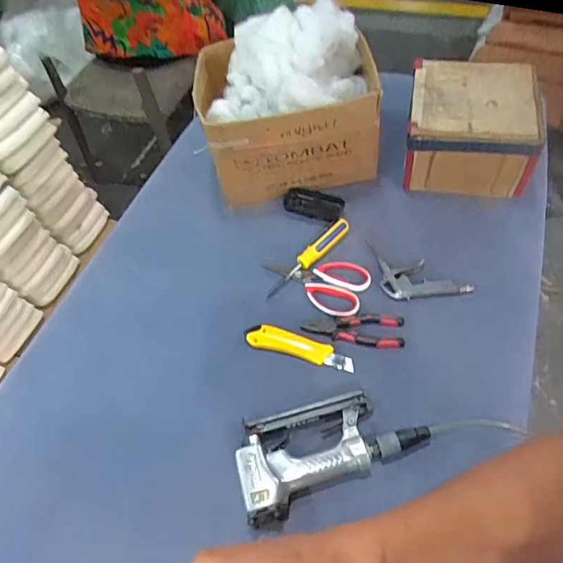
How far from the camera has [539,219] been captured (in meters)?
0.831

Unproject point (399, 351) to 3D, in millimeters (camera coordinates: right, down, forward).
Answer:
(176, 105, 722)

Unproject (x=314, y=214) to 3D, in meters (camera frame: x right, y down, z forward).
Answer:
(0.060, -0.125, 0.888)

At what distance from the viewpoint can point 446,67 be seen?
82.6cm

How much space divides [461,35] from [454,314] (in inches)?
56.67

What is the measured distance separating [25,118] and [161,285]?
0.861m

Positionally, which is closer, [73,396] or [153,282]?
[73,396]

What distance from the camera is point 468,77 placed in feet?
2.623

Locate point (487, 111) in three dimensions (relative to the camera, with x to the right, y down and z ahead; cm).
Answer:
(33.5, -27.7, 78.9)

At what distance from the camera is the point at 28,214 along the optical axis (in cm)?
147.0

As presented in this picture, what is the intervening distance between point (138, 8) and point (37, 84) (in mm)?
986

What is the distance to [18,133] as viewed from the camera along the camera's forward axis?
1.312m

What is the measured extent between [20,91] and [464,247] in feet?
4.143

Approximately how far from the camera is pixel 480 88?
0.789 meters

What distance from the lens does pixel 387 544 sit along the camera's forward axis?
277mm

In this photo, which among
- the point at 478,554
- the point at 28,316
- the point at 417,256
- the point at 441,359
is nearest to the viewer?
the point at 478,554

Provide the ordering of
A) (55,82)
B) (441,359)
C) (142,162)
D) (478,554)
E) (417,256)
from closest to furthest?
(478,554)
(441,359)
(417,256)
(55,82)
(142,162)

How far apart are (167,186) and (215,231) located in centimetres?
18.0

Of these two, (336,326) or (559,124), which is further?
(559,124)

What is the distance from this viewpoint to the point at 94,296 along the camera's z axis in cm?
85.7

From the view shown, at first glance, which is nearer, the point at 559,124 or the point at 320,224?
the point at 320,224

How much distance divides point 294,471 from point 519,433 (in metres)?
0.304

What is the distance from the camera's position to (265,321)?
2.520ft
